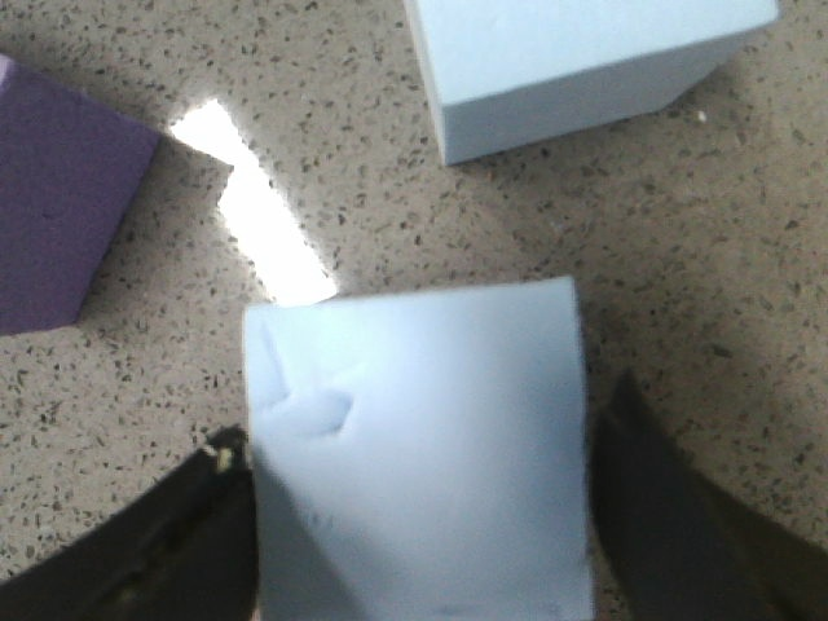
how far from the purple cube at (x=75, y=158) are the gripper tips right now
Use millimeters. Roughly 104 millimeters
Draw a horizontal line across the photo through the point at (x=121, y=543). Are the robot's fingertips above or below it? Above
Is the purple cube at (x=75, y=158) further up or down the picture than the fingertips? Up
